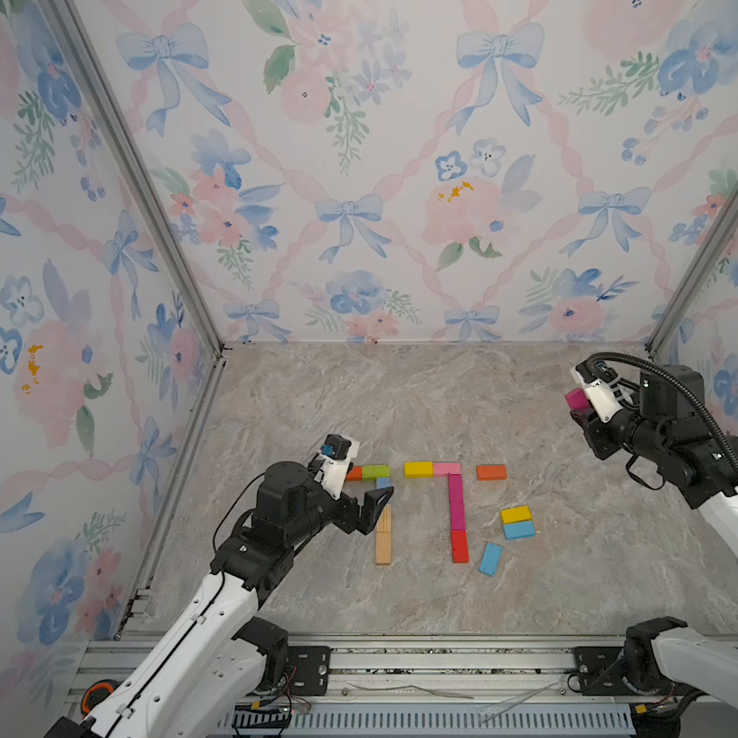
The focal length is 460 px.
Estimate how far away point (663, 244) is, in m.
1.046
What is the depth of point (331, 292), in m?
1.151
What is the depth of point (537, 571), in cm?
86.8
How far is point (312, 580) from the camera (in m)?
0.855
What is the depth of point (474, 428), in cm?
107.4
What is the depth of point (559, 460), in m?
1.025
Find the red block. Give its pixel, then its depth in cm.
(460, 551), 88.6 cm
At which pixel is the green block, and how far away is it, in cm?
(369, 472), 98.3 cm
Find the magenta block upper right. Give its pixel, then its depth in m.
(457, 508), 0.944 m
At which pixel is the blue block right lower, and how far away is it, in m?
(513, 531), 0.912 m
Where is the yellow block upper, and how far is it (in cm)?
(412, 469), 98.7 cm
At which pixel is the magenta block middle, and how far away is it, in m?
(456, 489), 0.970 m
